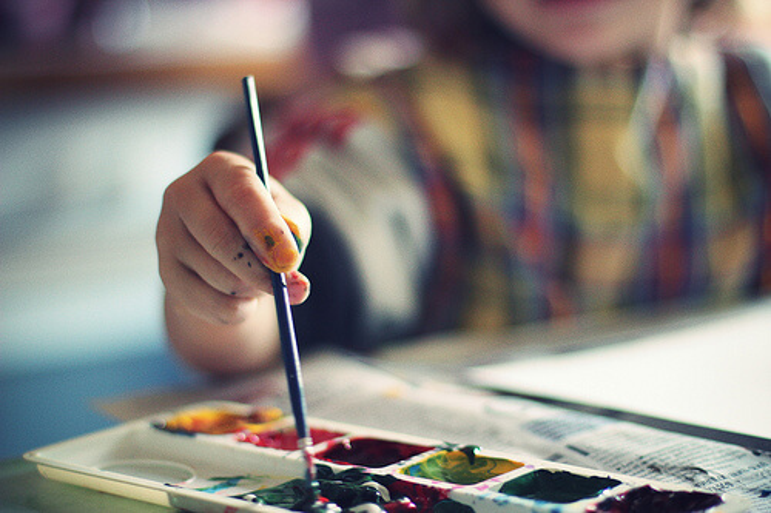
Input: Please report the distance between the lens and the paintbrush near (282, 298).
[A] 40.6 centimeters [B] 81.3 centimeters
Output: [A]
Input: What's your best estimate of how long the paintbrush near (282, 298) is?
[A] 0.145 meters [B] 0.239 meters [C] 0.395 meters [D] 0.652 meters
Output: [A]
